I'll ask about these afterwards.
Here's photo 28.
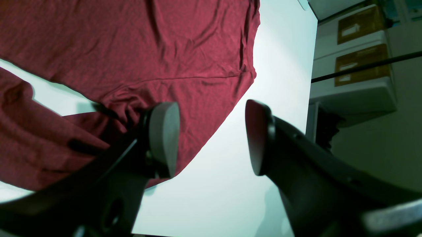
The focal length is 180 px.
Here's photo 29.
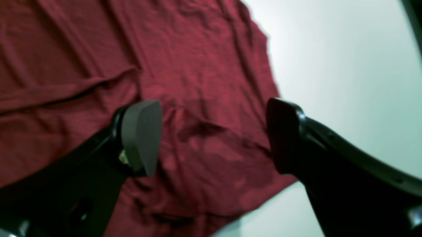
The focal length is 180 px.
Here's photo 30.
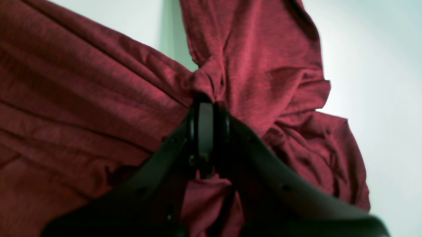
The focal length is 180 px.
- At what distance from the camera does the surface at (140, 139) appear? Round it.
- 13 cm
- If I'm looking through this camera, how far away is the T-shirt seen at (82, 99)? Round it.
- 12 cm
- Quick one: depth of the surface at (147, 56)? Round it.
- 14 cm
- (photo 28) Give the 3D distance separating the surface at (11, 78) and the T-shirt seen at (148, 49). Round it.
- 15 cm
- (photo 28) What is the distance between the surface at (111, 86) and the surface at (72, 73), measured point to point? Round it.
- 4 cm
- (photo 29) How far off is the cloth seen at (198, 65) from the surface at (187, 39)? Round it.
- 3 cm
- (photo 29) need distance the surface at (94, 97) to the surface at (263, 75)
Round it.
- 19 cm
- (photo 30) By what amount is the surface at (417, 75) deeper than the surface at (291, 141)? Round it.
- 7 cm
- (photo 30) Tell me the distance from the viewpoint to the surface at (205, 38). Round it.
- 15 cm
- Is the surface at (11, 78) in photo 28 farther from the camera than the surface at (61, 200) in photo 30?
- yes
